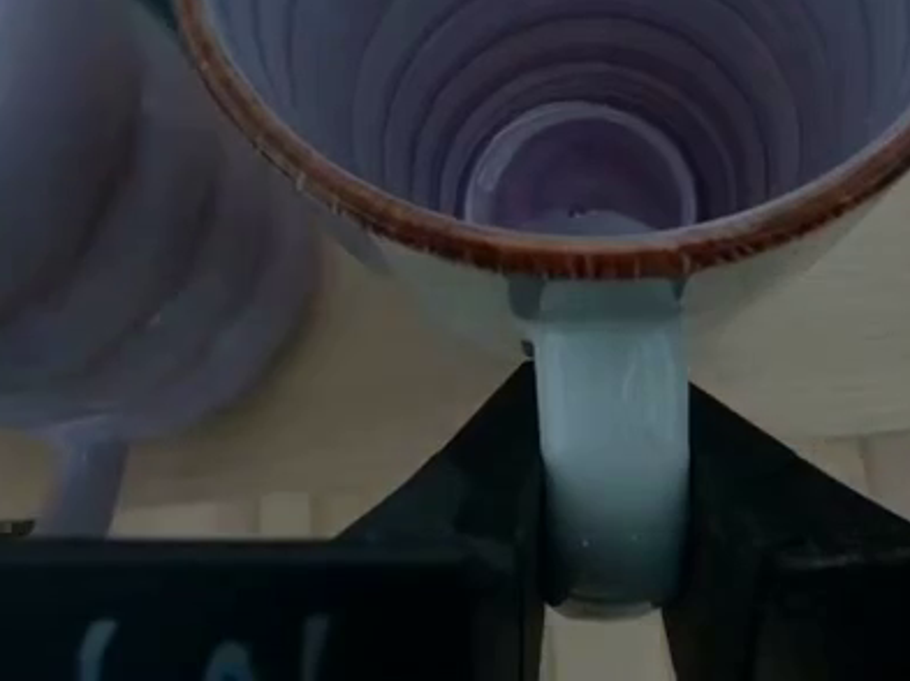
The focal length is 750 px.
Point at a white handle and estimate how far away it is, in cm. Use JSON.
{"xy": [605, 334], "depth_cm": 7.6}
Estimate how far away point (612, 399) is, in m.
0.076
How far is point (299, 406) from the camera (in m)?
0.180
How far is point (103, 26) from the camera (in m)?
0.107
